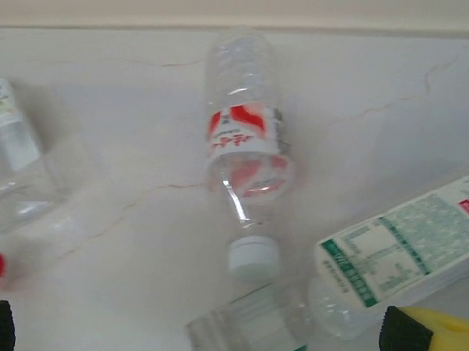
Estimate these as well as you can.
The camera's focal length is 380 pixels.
The white printed label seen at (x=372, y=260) is the target; the vertical direction the bottle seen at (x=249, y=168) needs to travel in the image is down.
From the camera's view, the hand is located, with respect to the bottle, on the left.
Relative to the white printed label, the bottle is on the left in the image.
